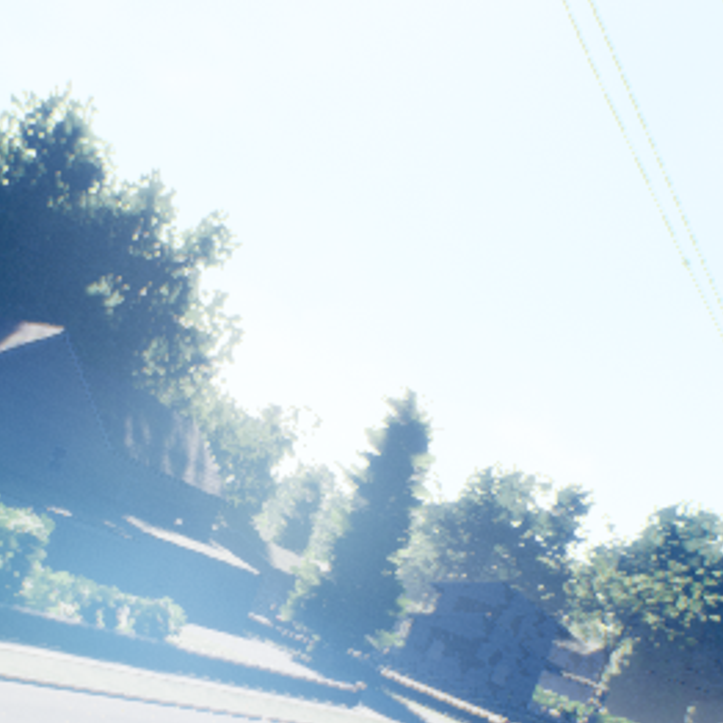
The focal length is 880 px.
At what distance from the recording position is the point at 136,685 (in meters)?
19.0

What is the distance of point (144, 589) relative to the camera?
1659 inches

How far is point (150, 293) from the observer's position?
63.5 meters

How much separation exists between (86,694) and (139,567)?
84.8 ft

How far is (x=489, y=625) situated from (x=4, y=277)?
1682 inches

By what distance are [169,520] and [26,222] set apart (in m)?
23.2

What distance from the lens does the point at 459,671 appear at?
215 feet

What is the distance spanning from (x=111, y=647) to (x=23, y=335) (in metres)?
24.5

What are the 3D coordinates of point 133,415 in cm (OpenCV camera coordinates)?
(-1335, 326, 5062)

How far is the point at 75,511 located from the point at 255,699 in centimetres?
1906

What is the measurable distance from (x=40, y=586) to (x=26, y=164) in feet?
156

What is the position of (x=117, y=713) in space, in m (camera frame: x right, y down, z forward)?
(-4.78, 6.88, 15.91)

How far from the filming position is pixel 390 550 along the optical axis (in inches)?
1954

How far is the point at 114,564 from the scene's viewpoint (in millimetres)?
41594

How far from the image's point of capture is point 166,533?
44.7 metres

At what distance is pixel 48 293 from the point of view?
2119 inches

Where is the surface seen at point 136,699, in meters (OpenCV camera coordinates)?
(-4.89, 7.35, 17.80)

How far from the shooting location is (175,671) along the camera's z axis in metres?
23.3
